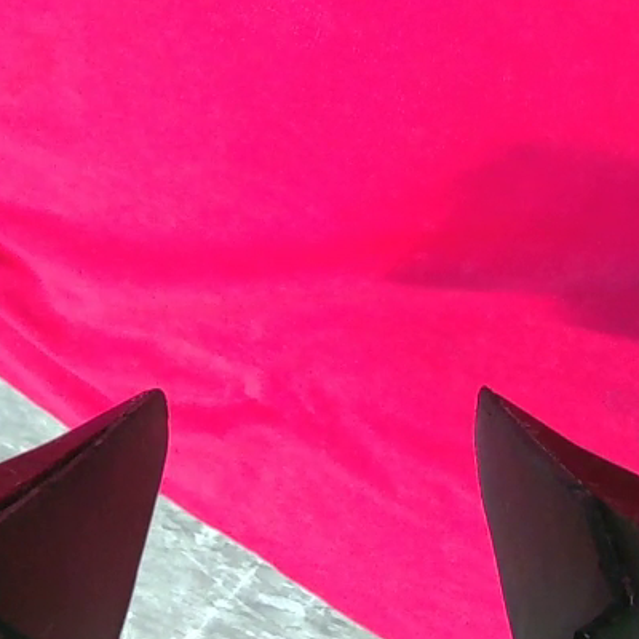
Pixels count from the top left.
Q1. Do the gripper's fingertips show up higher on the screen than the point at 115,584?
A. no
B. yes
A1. B.

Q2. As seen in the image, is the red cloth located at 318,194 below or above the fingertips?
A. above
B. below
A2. A.

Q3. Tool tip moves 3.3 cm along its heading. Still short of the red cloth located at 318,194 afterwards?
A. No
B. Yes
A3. B.

